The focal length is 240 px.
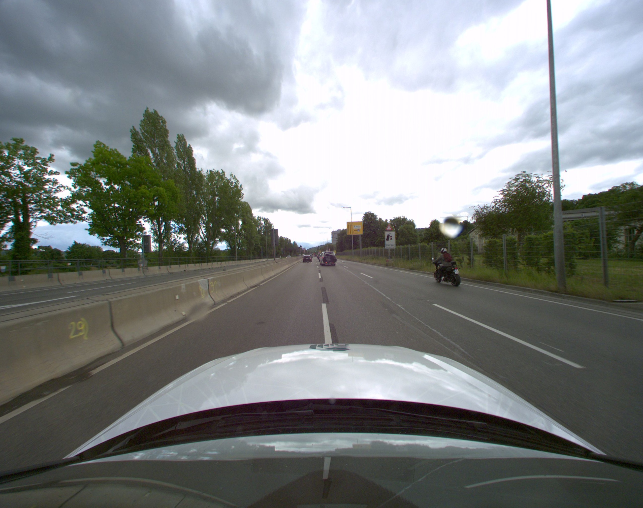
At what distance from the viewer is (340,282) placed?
505 inches

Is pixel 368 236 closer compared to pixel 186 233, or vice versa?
pixel 186 233

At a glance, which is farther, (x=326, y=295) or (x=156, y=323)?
(x=326, y=295)

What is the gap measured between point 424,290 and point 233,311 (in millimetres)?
7046

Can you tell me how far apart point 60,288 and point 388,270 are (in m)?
21.0

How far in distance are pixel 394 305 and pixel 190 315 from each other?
18.2 ft

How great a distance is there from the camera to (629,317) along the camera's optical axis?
17.0 feet

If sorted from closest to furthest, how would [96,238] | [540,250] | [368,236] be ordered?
[540,250]
[96,238]
[368,236]

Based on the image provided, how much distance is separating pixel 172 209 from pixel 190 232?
435 inches

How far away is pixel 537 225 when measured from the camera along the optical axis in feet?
109

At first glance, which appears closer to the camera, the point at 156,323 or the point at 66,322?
the point at 66,322

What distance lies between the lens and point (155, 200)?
1060 inches

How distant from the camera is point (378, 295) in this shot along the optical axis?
8.65 meters

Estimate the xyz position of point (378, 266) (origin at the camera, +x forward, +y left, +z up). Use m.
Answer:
(26.84, -5.85, -1.53)

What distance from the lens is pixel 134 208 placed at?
2399 centimetres

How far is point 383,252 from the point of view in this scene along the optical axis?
3402 centimetres

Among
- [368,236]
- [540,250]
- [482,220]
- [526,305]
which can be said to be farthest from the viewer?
[368,236]

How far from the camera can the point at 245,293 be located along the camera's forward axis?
9786 millimetres

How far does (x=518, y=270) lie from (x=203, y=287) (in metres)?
12.5

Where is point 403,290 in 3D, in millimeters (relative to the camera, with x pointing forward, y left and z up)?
(9646, -3118, -1494)

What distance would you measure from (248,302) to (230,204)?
3926 cm

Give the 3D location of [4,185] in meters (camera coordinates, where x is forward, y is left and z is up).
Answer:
(15.81, 21.15, 4.35)

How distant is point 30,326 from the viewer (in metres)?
2.96
